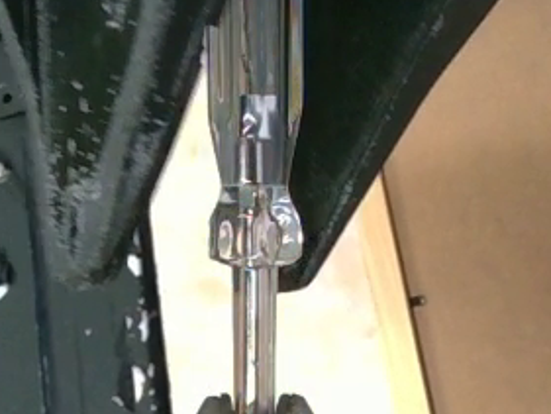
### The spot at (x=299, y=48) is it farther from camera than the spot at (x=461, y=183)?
No.

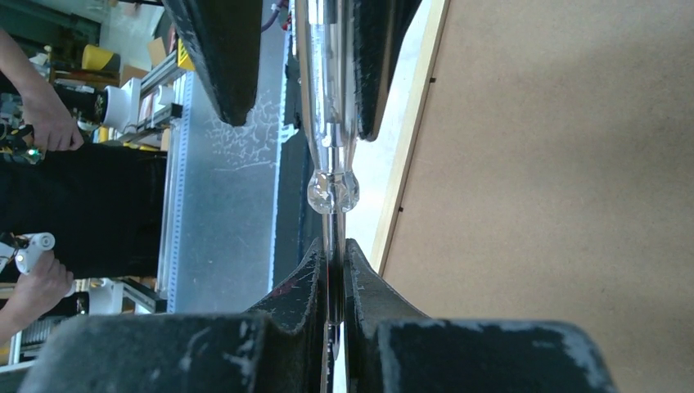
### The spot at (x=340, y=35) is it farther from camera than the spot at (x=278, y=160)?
No.

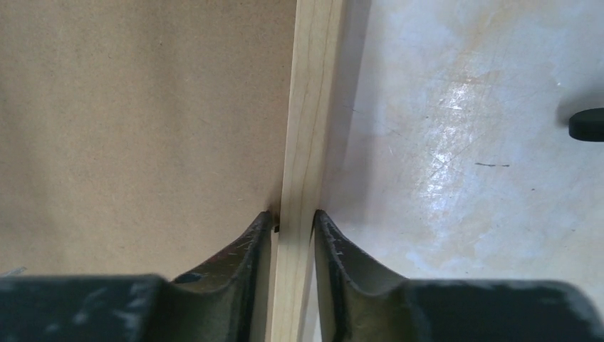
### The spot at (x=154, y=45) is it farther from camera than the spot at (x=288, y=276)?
No.

